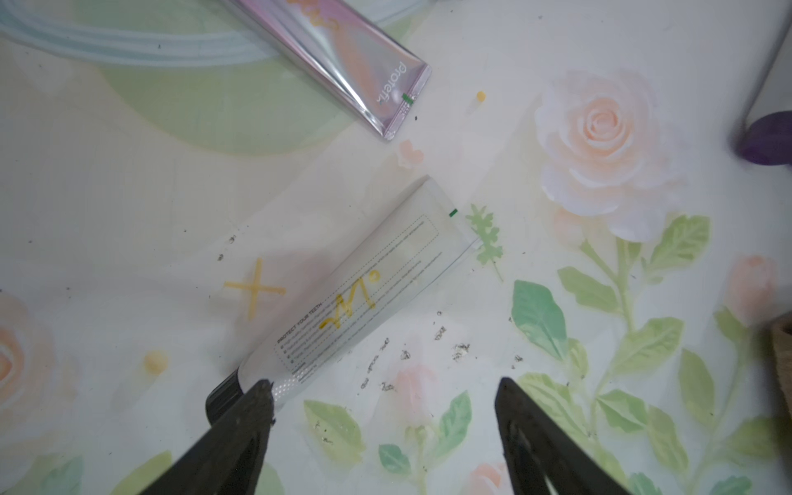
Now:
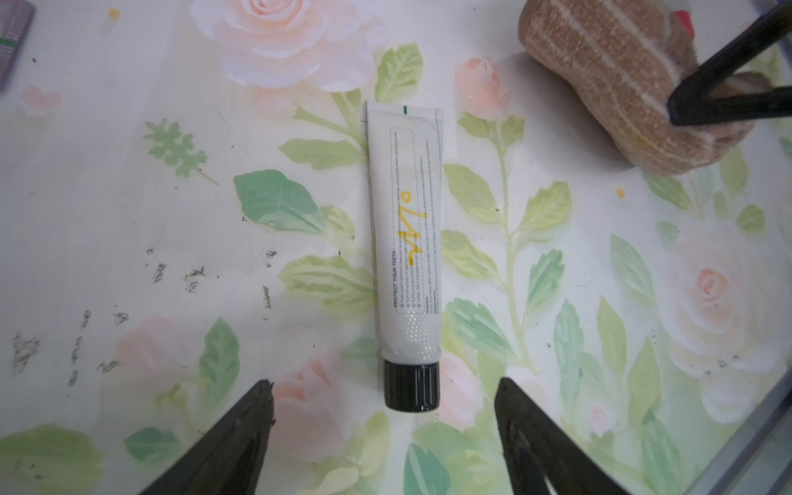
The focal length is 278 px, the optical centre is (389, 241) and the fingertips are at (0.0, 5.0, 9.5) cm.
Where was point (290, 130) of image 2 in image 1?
[571, 258]
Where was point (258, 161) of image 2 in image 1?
[538, 275]
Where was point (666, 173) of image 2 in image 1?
out of view
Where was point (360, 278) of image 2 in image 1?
[574, 414]
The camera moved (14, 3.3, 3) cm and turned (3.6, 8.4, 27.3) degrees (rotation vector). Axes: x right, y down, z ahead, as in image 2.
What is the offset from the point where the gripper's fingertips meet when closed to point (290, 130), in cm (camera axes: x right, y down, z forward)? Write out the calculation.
Same point in image 1: (571, 258)
Lens distortion: small
Corrected for the turn = (571, 258) rotated by (-3.6, -8.4, -27.3) degrees = (511, 203)
Shift in x = 511 - 290 = 221 px
Pixels from centre = 511 - 389 = 122 px
Depth = (focal length * move right - pixels from centre * move ahead) / shift = (278 * 14 - 122 * 3) / 221 = (3892 - 366) / 221 = 3526 / 221 = 16.0 cm
Right of the camera: about -5.7 cm
Down from the camera: about -6.0 cm
Offset = (right, down, depth) - fingertips = (-5.7, -6.0, 16.0) - (0.0, 5.0, 9.5) = (-5.7, -11.0, 6.5) cm
Between the fingers? no
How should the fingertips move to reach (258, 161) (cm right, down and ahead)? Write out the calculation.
Same point in image 1: (538, 275)
Lens distortion: small
Corrected for the turn = (538, 275) rotated by (-3.6, -8.4, -27.3) degrees = (494, 231)
Shift in x = 494 - 258 = 236 px
Pixels from centre = 494 - 389 = 105 px
Depth = (focal length * move right - pixels from centre * move ahead) / shift = (278 * 14 - 105 * 3) / 236 = (3892 - 315) / 236 = 3577 / 236 = 15.2 cm
Right of the camera: about -7.2 cm
Down from the camera: about -4.1 cm
Offset = (right, down, depth) - fingertips = (-7.2, -4.1, 15.2) - (0.0, 5.0, 9.5) = (-7.2, -9.1, 5.7) cm
Between the fingers? no
